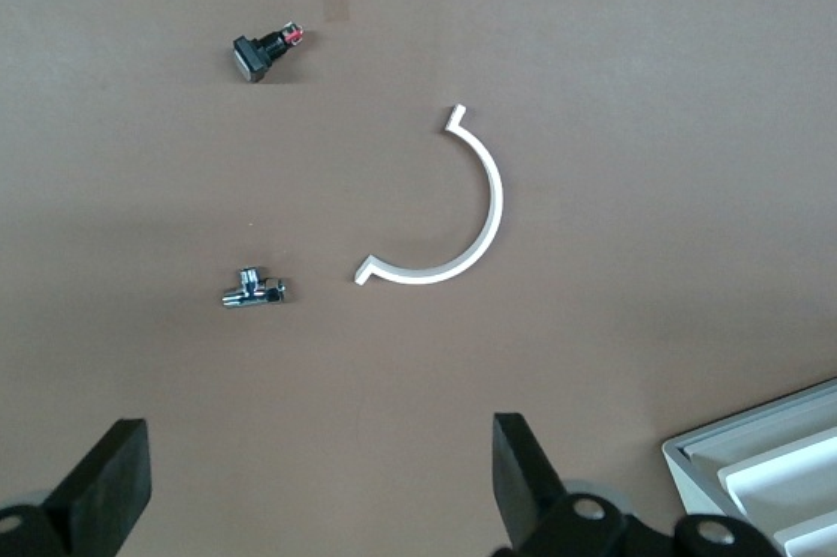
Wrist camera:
### What's the forward offset of the white curved strip from the fingertips along the tool axis? (in cm) Digits only.
39.7

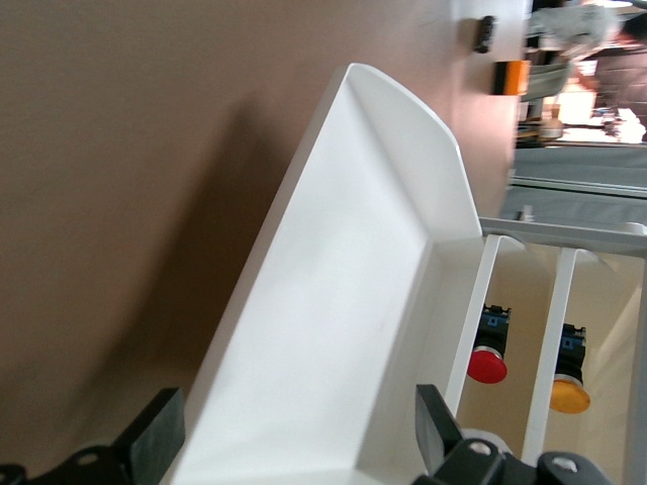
### What's the forward offset of the red-capped button from the fingertips along the tool axis? (in cm) Digits only.
18.2

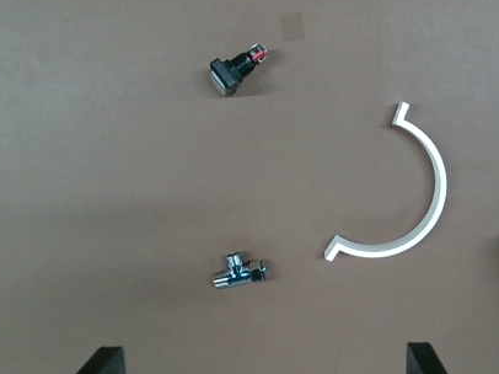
### What's the forward offset of the white curved strip from the fingertips along the tool axis? (in cm) Digits only.
36.7

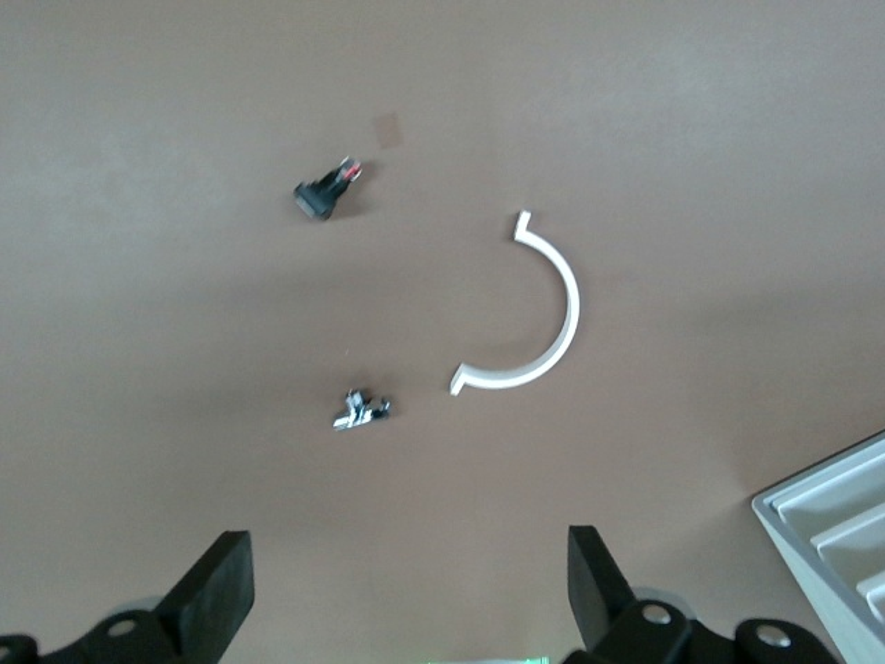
### What's the forward offset of the white curved strip from the fingertips along the tool axis? (in cm) Digits only.
38.8

